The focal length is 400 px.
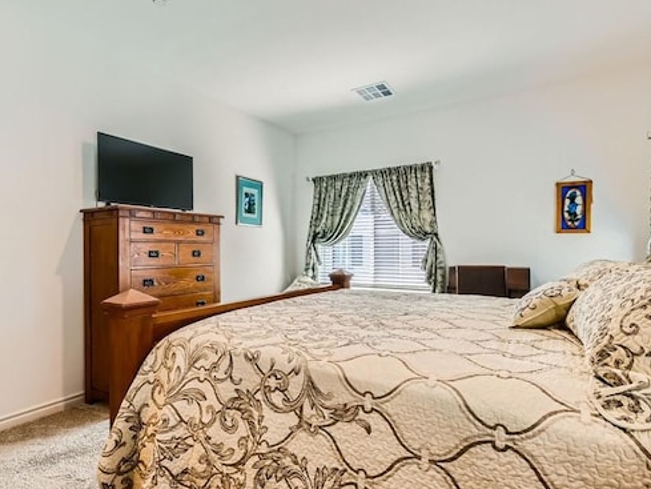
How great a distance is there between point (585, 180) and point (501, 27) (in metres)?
1.71

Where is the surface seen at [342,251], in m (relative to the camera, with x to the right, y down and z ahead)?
(0.20, 0.08, 4.98)

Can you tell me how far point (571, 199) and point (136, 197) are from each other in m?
3.78

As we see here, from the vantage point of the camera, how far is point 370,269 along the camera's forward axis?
4804 millimetres

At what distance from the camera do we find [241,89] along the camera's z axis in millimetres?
3831

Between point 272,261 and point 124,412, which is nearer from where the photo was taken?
point 124,412

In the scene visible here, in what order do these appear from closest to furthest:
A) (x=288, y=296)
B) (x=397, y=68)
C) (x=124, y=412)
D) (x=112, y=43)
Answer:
(x=124, y=412)
(x=288, y=296)
(x=112, y=43)
(x=397, y=68)

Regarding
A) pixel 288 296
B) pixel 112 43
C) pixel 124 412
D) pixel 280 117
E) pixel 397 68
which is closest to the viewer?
pixel 124 412

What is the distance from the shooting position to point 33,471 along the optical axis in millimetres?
1792

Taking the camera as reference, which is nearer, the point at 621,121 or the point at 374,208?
the point at 621,121

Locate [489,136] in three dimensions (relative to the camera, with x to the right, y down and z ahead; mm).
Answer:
(1641, -1091, 4160)

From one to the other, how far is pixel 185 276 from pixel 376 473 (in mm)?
2473

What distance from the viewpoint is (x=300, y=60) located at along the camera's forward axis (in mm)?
3260

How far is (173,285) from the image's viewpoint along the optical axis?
9.66ft

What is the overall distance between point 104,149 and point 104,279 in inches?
37.5

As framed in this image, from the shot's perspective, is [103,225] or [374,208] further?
[374,208]

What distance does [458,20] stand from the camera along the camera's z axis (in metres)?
2.73

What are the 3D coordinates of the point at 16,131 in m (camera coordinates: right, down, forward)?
(-1.98, -0.72, 2.43)

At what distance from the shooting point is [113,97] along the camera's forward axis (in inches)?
120

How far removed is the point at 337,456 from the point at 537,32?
3159mm

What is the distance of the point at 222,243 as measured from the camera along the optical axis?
4095 millimetres

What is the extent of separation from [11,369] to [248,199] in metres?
2.68

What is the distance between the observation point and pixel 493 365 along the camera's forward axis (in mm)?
1014
